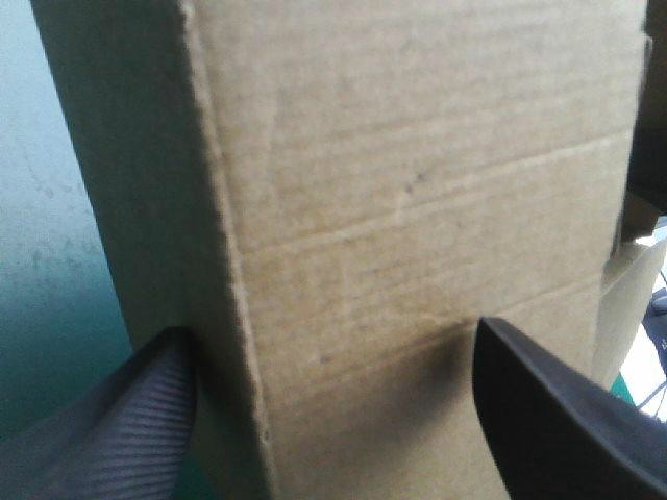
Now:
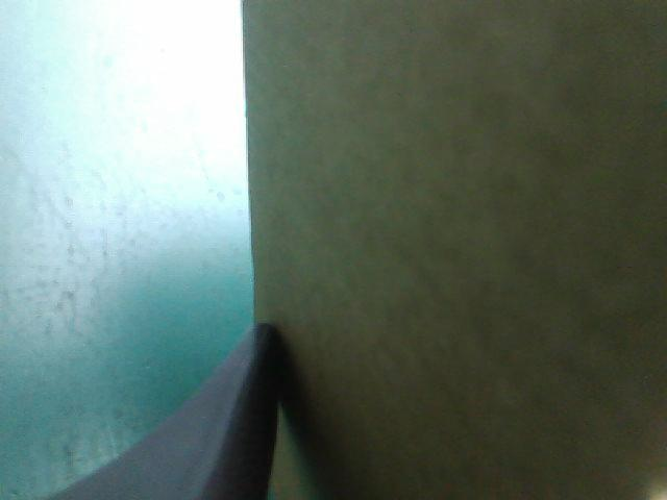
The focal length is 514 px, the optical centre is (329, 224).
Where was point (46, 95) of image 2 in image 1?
out of view
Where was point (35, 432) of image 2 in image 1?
out of view
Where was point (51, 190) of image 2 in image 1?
out of view
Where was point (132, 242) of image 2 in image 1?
out of view
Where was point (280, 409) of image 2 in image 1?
on the gripper
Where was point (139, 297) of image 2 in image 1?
out of view
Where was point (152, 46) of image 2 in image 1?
out of view
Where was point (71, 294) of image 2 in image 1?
out of view
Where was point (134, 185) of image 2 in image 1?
out of view
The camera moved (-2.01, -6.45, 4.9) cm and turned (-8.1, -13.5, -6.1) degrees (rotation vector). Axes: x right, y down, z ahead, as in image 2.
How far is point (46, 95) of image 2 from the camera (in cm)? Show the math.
Match in image 1: out of view, so can't triangulate
Depth ≈ 29.9 cm
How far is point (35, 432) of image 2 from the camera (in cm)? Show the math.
Match in image 1: out of view, so can't triangulate
Depth ≈ 25.7 cm
